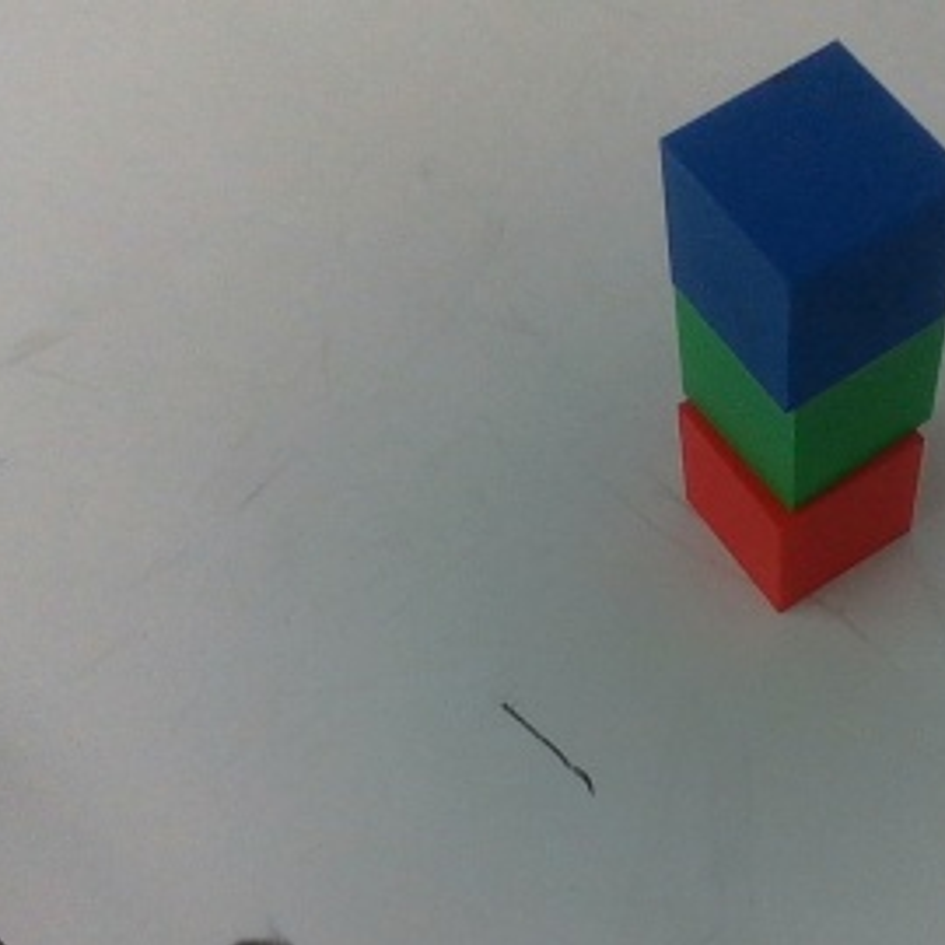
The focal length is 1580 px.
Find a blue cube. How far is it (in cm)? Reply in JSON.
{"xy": [820, 187], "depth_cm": 34.6}
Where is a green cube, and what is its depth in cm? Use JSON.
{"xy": [803, 442], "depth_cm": 39.1}
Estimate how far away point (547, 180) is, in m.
0.543
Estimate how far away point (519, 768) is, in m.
0.446
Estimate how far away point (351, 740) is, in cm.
45.1
